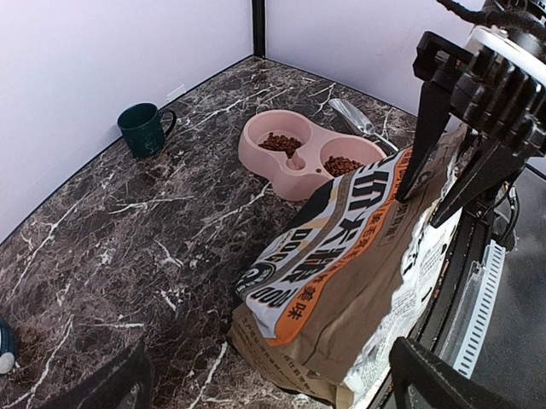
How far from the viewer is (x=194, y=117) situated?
65.9 centimetres

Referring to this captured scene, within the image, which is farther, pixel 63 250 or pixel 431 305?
pixel 63 250

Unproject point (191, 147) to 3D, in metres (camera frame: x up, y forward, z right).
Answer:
(0.122, 0.596, -0.156)

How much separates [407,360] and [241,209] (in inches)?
17.04

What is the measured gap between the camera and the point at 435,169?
17.0cm

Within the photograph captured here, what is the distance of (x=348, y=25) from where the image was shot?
67.1cm

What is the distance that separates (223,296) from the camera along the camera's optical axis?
0.408 metres

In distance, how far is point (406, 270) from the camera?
0.162 metres

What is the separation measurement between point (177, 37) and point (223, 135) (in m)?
0.307

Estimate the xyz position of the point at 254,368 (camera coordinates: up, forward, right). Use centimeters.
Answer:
(-20.9, 33.7, -1.4)

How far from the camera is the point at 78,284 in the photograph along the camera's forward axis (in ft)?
1.350

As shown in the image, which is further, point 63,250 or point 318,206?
point 63,250

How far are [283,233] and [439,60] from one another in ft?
0.795

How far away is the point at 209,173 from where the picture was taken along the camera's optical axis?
0.550m

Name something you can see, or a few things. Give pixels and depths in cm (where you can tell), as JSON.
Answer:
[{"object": "kibble", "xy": [341, 164]}, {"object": "scoop", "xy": [354, 115], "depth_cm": 57.7}, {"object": "green mug", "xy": [143, 128], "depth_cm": 52.1}, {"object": "bowl", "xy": [294, 175], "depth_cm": 47.7}, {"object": "bag", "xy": [341, 273], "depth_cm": 15.8}]

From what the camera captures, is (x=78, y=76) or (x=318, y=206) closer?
(x=318, y=206)

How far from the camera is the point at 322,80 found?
75.6 centimetres

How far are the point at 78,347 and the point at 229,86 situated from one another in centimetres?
68.9
